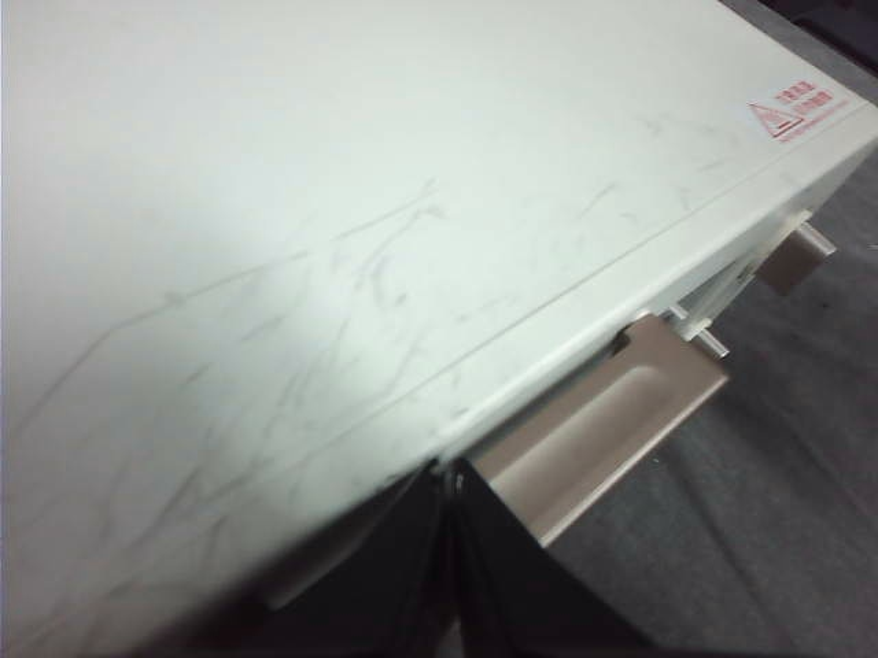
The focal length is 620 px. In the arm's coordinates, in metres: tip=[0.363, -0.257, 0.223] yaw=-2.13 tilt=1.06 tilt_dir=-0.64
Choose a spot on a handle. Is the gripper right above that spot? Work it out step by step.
Handle: pixel (602, 432)
Going straight down, the gripper lands at: (448, 455)
Error right in the image ≈ 0.038 m
Error up in the image ≈ 0.012 m
Image right, in the arm's axes = (cos(yaw), sin(yaw)) = (cos(-2.13), sin(-2.13)) = (-0.531, -0.848)
Image up, in the arm's axes = (-sin(yaw), cos(yaw)) = (0.848, -0.531)
Move = error right · image right + error up · image up = 0.038 · (-0.531, -0.848) + 0.012 · (0.848, -0.531) = (-0.010, -0.039) m
Goal = tip + move = (0.363, -0.257) + (-0.010, -0.039) = (0.353, -0.296) m
Distance to move = √((-0.010)² + (-0.039)²) = 0.040 m
Lined up (within 0.02 m)? 0.040 ≥ 0.02, so no
